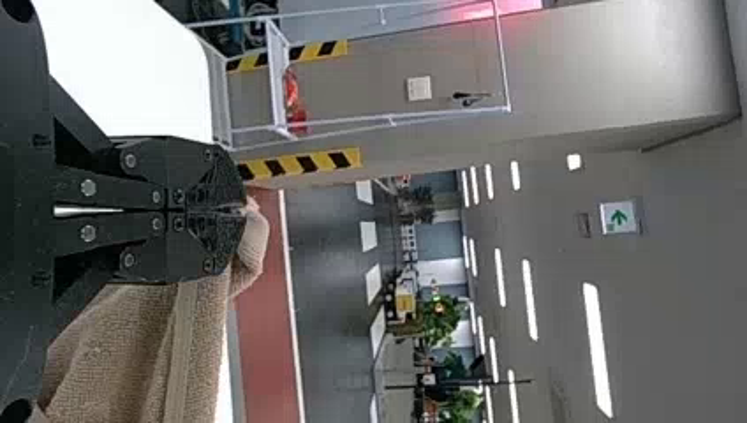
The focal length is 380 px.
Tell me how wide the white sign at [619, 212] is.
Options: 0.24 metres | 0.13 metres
0.24 metres
